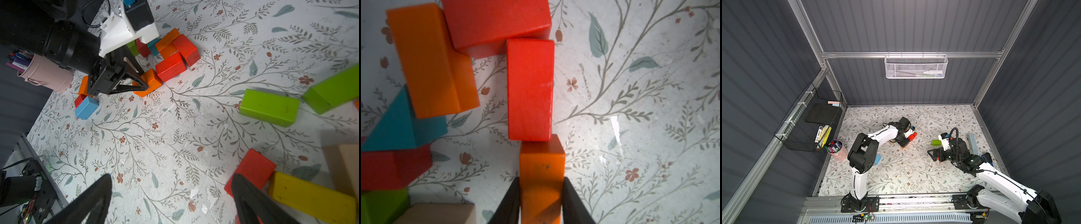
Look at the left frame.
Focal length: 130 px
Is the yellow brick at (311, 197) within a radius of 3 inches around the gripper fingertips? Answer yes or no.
No.
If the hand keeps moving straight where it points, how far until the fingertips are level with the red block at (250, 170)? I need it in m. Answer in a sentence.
Looking down the gripper's axis, the fingertips are behind the red block at (250, 170) by 0.043 metres.
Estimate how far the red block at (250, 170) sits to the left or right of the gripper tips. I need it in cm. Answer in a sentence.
The arm's lateral step to align the jaws with the red block at (250, 170) is 9.1 centimetres to the right.
